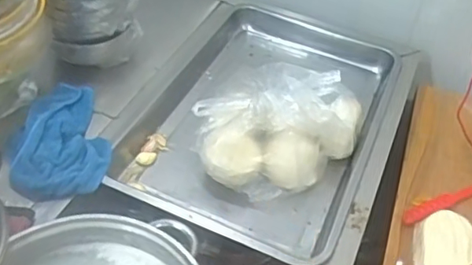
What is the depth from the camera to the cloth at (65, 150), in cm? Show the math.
Edge pixels: (60, 83), (60, 199)
True size across the line of sight ≈ 16.4 cm
Size in the image = 199 − 83 = 116 px
Focal length ≈ 540 px
Distance = focal length × true size / size in the image = 540 × 16.4 / 116 = 76.3 cm
